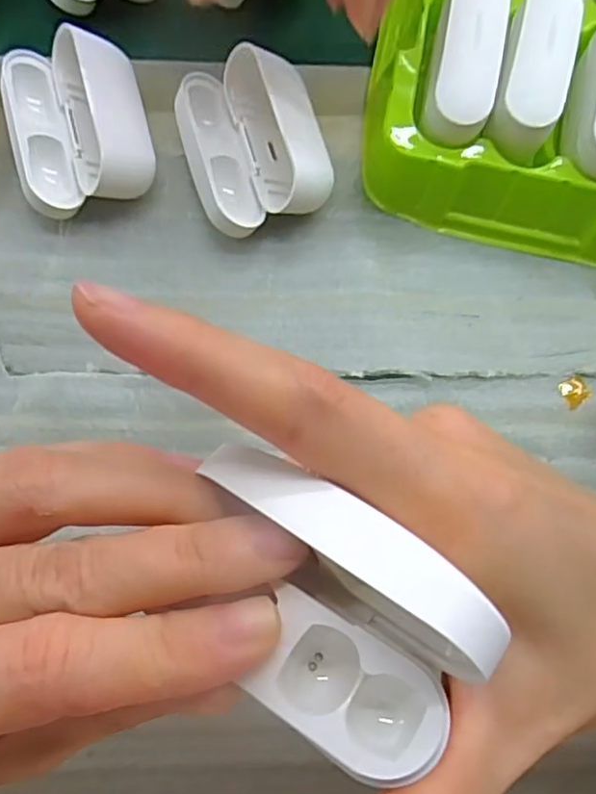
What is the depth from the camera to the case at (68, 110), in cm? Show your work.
Edge pixels: (62, 24), (110, 200)
Actual size parallel to the image plane ≈ 7.3 cm
Size in pixels = sqrt((110 - 62)^2 + (200 - 24)^2) = 182 px
Focal length ≈ 620 px
Depth = focal length * actual size / size in pixels = 620 * 7.3 / 182 = 24.9 cm
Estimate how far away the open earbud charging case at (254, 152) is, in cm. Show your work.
Edge pixels: (240, 43), (302, 216)
Actual size parallel to the image plane ≈ 7.3 cm
Size in pixels = sqrt((302 - 240)^2 + (216 - 43)^2) = 184 px
Depth = focal length * actual size / size in pixels = 620 * 7.3 / 184 = 24.6 cm
